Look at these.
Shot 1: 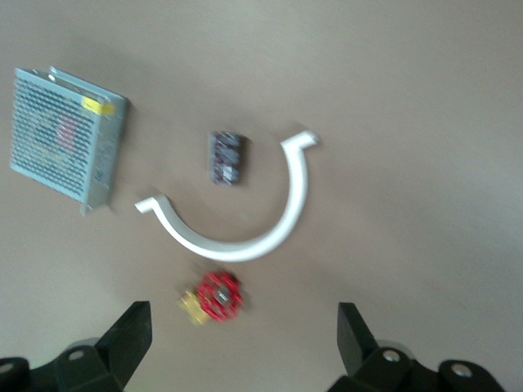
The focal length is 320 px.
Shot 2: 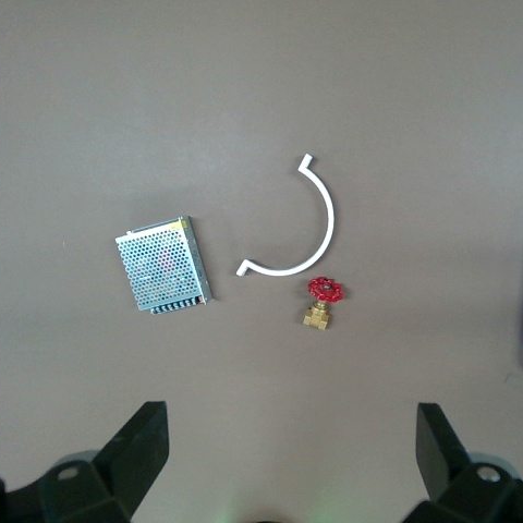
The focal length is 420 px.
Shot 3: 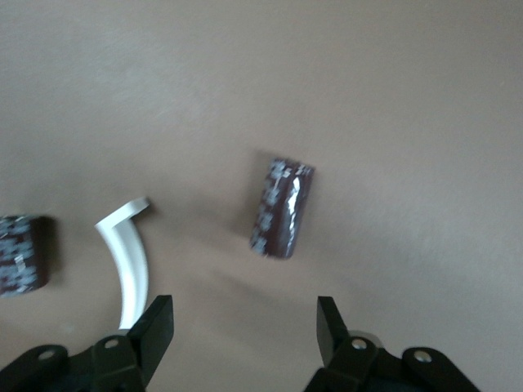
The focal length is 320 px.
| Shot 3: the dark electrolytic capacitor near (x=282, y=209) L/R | right |
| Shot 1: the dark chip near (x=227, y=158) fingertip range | 16.6 centimetres |
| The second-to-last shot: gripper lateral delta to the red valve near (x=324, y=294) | 1.8 centimetres right |
